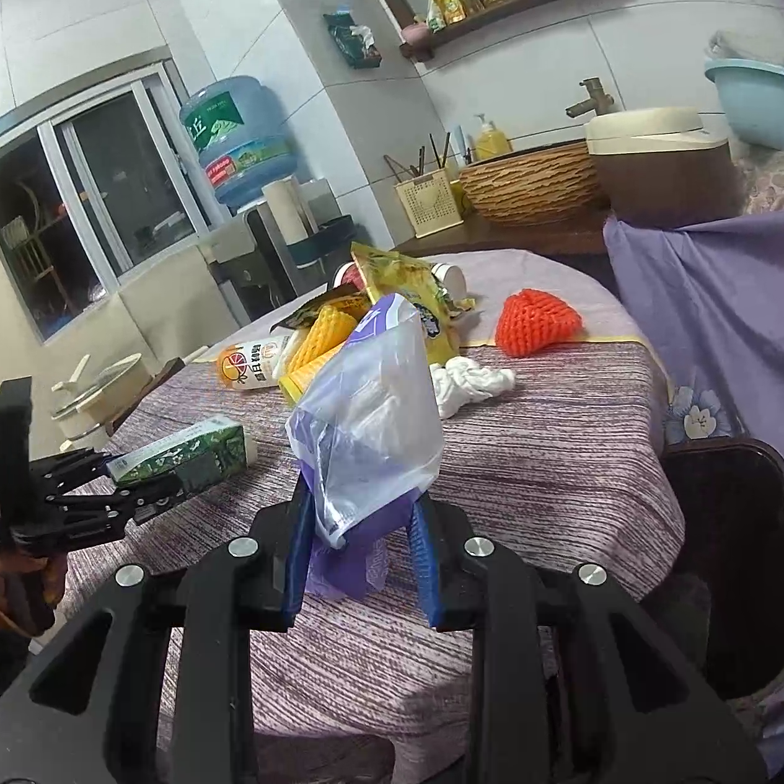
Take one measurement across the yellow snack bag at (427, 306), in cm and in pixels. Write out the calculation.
Physical size ≈ 12.0 cm
Edges: (373, 248), (459, 340)
Size in the image = sqrt((459 - 373)^2 + (340 - 248)^2) = 126 px
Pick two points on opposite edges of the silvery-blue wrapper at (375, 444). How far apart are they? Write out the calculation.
Physical size ≈ 4.2 cm
Edges: (298, 458), (442, 433)
Size in the image = sqrt((442 - 298)^2 + (458 - 433)^2) = 146 px
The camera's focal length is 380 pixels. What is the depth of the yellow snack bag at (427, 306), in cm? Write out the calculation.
Depth = focal length * physical size / size in the image = 380 * 12.0 / 126 = 36.2 cm
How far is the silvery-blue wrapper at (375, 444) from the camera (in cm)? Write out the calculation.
Depth = focal length * physical size / size in the image = 380 * 4.2 / 146 = 10.9 cm
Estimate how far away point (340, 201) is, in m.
1.007
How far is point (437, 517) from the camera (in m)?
0.092
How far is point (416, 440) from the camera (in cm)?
10.4
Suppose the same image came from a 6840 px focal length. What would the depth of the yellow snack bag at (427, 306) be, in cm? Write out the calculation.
Depth = focal length * physical size / size in the image = 6840 * 12.0 / 126 = 651.4 cm
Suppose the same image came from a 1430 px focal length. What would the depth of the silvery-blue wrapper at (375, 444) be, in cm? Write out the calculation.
Depth = focal length * physical size / size in the image = 1430 * 4.2 / 146 = 41.1 cm
